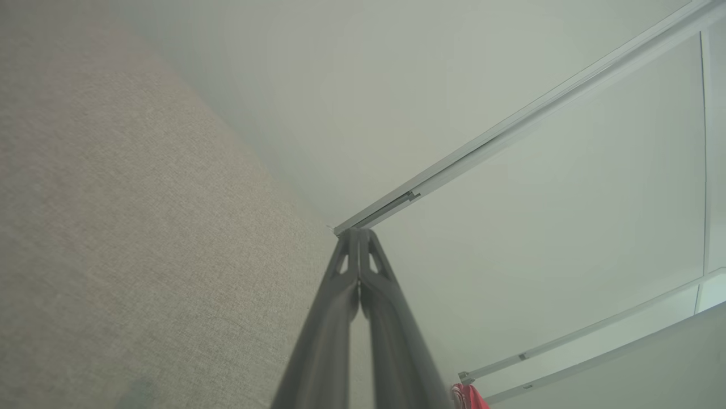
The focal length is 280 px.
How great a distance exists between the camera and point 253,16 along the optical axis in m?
0.536

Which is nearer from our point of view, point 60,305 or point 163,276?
point 60,305

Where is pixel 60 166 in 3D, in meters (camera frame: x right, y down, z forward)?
(-0.193, -0.031, 0.168)

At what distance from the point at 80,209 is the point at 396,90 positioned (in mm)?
602

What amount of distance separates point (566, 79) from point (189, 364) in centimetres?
87.2

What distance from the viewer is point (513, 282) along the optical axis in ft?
3.222

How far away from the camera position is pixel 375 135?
0.684 m

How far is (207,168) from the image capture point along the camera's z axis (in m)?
0.286

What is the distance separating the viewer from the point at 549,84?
2.143 feet

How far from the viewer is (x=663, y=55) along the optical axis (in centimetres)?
63.4

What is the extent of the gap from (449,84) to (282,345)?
0.633 metres

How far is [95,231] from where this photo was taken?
0.167 m

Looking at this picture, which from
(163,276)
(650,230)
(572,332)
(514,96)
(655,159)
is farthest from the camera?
(572,332)

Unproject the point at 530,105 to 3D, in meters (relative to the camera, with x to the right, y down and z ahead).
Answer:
(0.415, -0.270, 0.677)

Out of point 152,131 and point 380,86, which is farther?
point 380,86

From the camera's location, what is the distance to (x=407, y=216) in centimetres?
82.7

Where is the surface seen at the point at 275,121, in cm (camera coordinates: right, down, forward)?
(-20.3, -21.9, 64.6)

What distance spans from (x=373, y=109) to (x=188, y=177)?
0.487 meters

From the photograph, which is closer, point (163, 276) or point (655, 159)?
point (163, 276)

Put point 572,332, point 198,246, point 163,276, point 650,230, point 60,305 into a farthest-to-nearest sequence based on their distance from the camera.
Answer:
point 572,332 → point 650,230 → point 198,246 → point 163,276 → point 60,305

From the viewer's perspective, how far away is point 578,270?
3.178 ft

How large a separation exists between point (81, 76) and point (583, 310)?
1.497 metres

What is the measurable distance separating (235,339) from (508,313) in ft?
3.671
